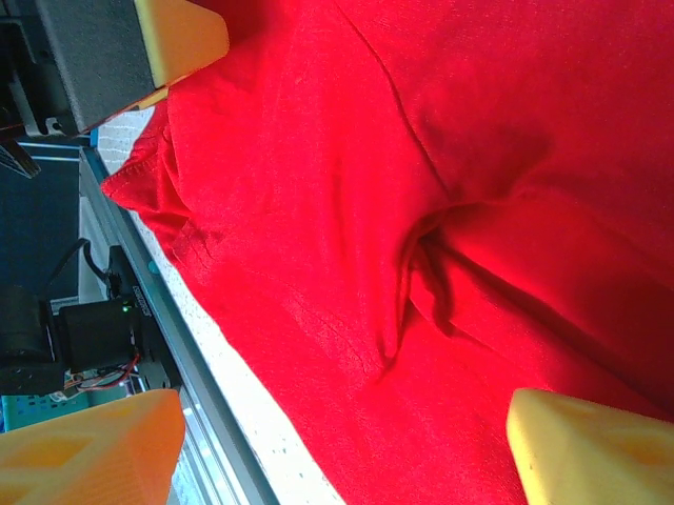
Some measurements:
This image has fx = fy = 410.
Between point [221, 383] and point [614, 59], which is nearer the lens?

Point [614, 59]

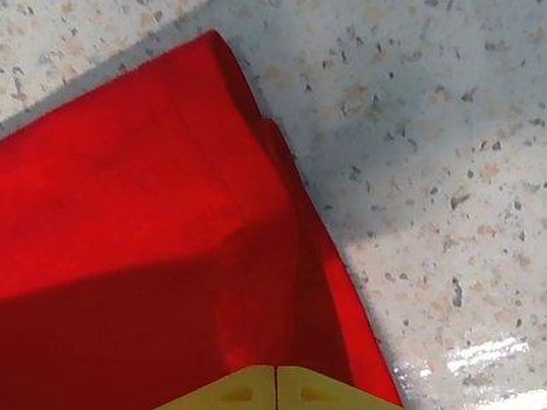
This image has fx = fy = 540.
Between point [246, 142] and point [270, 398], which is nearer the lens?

Point [270, 398]

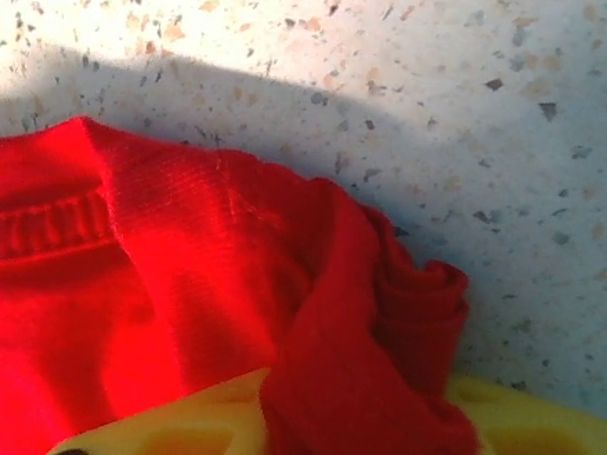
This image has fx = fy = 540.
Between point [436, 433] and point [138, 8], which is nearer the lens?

Point [436, 433]

